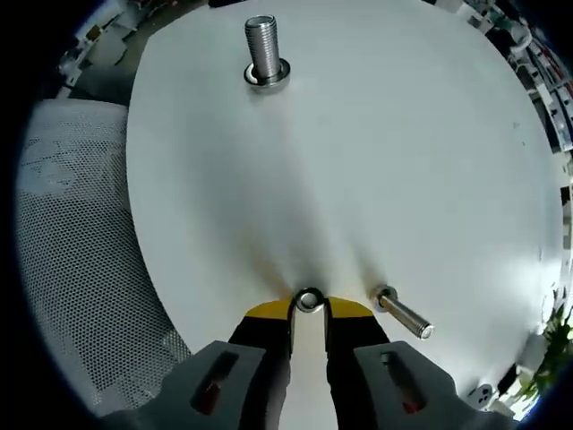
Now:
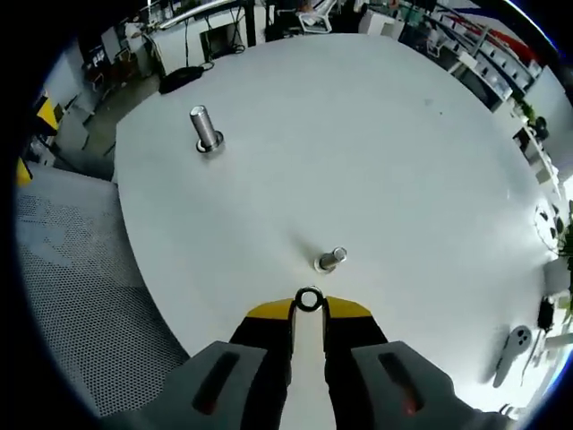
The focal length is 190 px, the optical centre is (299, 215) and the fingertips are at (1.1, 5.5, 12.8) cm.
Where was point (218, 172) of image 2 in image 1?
[269, 119]
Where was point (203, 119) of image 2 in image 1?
[266, 35]
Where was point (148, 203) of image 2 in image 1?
[160, 143]
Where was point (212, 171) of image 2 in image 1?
[261, 116]
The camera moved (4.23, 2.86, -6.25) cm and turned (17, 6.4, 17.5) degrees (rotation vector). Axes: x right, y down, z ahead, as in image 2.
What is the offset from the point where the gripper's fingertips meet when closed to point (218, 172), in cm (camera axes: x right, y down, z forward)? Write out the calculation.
Match in image 1: (269, 119)
Lens distortion: too large to triangulate
Estimated depth ≈ 20.3 cm
Right of the camera ≈ -9.5 cm
Down from the camera ≈ -5.0 cm
Offset = (right, down, depth) - fingertips = (-9.5, -5.0, 20.3) - (1.1, 5.5, 12.8) = (-10.6, -10.5, 7.5) cm
Between the fingers? no
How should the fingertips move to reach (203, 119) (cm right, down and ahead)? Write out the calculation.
Match in image 1: (266, 35)
Lens distortion: too large to triangulate
Estimated depth ≈ 16.1 cm
Right of the camera ≈ -10.0 cm
Down from the camera ≈ -9.9 cm
Offset = (right, down, depth) - fingertips = (-10.0, -9.9, 16.1) - (1.1, 5.5, 12.8) = (-11.1, -15.4, 3.3) cm
Between the fingers? no
